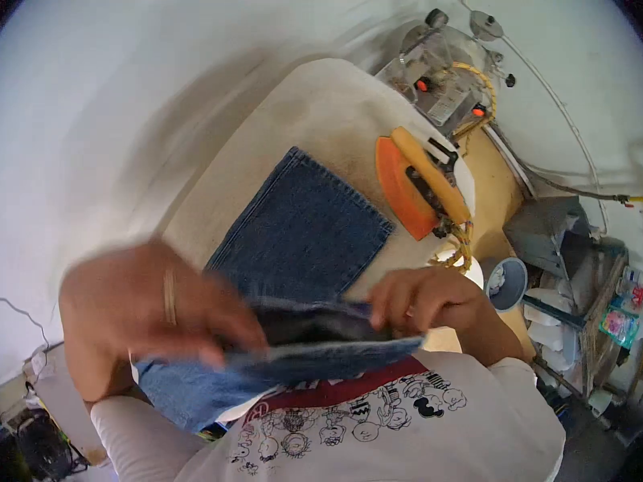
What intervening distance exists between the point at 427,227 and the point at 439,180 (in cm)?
12.2

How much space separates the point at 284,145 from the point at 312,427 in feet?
1.468

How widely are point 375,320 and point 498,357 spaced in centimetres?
22.0

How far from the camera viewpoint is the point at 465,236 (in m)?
0.348

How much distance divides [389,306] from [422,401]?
11.0 centimetres

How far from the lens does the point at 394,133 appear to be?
0.321m

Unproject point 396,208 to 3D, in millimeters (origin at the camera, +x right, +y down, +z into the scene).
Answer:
(136, -59, 431)

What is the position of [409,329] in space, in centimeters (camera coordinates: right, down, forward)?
(7.0, 7.1, 18.0)

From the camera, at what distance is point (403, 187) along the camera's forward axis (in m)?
0.412

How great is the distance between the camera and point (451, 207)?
322mm

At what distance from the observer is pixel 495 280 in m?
1.136

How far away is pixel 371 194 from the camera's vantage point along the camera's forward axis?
44.4cm

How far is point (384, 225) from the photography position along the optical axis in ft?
1.369

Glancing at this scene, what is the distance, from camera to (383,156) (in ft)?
1.377

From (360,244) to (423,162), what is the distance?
186 mm

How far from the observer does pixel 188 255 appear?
476mm

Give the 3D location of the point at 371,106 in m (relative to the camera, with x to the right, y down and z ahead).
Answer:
(0.097, -0.261, 0.423)

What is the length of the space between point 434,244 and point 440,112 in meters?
0.278
